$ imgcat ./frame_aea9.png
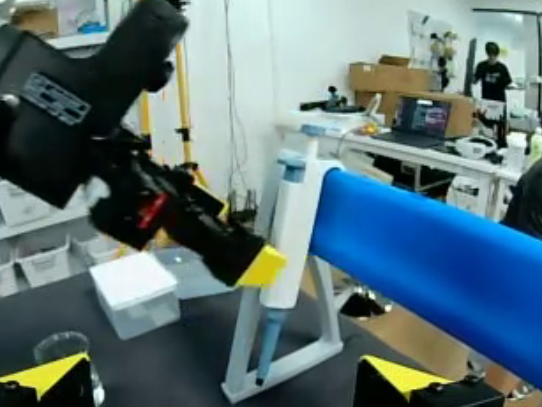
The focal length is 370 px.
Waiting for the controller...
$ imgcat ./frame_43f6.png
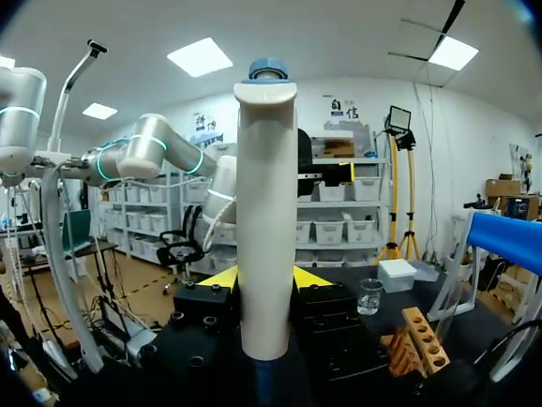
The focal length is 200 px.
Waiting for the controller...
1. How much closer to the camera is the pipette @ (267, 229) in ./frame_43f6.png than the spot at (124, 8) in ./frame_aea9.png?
1487 mm
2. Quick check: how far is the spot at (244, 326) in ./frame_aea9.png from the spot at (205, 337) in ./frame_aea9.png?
155 mm
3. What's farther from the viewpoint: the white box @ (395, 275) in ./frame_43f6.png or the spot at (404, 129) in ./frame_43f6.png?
the spot at (404, 129) in ./frame_43f6.png
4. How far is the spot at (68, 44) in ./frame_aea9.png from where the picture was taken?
1420 mm
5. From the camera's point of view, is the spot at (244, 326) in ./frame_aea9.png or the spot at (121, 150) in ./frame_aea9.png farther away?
the spot at (244, 326) in ./frame_aea9.png
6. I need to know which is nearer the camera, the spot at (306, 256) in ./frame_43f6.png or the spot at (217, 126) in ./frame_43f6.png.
the spot at (306, 256) in ./frame_43f6.png
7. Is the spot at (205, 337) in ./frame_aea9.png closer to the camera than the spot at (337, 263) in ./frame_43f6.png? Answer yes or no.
yes
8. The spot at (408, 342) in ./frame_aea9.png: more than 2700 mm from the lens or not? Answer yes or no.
no
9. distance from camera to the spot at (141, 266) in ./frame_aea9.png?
552 mm
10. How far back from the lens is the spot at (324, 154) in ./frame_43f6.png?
1982 mm
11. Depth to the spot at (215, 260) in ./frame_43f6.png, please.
2113 mm
